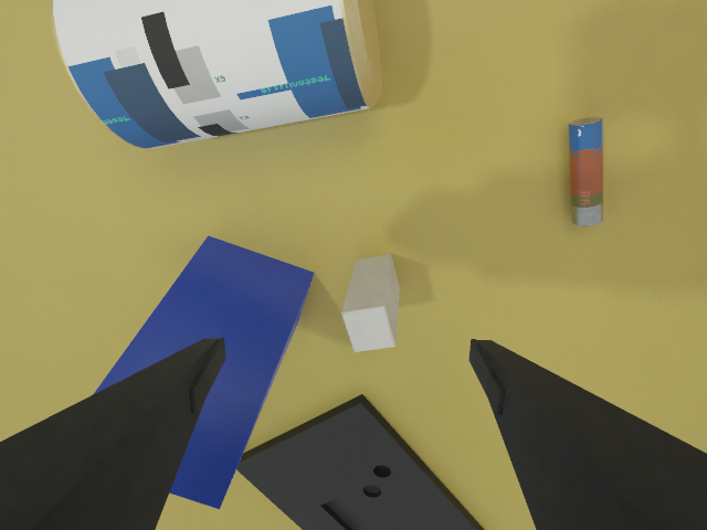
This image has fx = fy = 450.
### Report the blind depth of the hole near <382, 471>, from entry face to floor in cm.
0.7 cm

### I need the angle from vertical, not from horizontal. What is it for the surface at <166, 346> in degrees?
16 deg

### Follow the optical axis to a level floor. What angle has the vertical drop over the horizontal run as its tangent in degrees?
63 deg

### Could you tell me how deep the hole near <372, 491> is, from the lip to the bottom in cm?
0.4 cm

